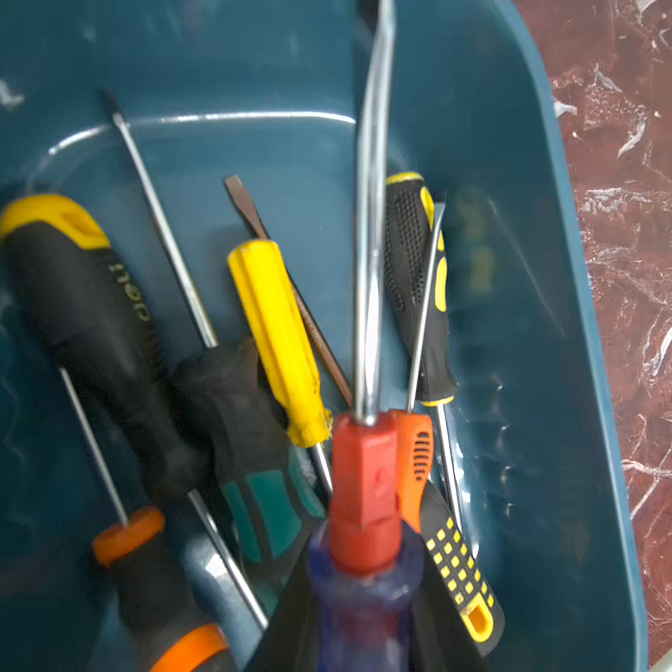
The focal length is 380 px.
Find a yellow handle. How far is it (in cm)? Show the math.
Location: (260, 276)
Endpoints: (249, 242), (316, 443)
Size in the image = √((316 − 249)² + (443 − 242)²) = 212 px
Physical size ≈ 6.7 cm
Depth = focal length × physical size ÷ size in the image = 380 × 6.7 ÷ 212 = 12.0 cm
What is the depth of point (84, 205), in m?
0.12
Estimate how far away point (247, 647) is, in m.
0.13
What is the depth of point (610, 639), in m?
0.12
